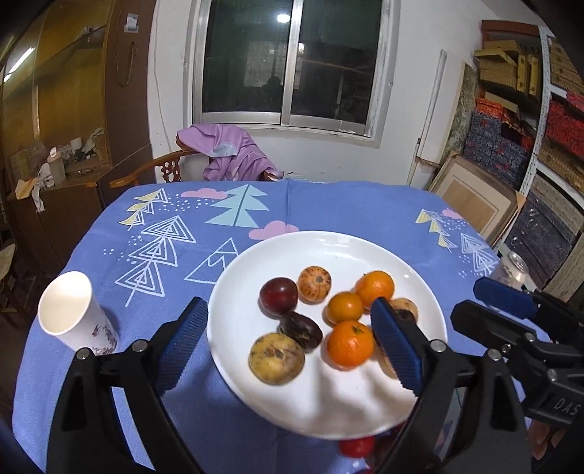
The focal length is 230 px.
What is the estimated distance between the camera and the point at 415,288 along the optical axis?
0.824ft

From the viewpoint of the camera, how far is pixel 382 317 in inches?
3.82

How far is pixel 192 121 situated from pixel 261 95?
44.8cm

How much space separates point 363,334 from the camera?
0.580ft

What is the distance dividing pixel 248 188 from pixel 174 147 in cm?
99.1

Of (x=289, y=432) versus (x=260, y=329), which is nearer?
(x=289, y=432)

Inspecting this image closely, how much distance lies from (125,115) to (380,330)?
122.3cm

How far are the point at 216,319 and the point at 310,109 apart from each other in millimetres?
1333

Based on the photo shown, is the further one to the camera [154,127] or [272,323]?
[154,127]

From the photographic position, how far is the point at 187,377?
0.168 metres

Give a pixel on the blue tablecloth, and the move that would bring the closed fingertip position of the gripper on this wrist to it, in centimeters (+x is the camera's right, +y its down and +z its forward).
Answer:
(329, 208), offset (7.8, -9.6, 29.3)

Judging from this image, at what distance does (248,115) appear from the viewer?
3.892 feet

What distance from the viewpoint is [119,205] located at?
373 mm

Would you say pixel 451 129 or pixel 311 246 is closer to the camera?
pixel 311 246

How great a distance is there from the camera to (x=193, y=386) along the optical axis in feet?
0.530

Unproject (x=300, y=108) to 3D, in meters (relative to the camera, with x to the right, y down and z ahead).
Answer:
(0.074, -0.787, 1.182)

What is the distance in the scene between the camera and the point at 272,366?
6.04 inches

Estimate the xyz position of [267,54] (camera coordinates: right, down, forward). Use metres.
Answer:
(-0.120, -1.074, 0.962)
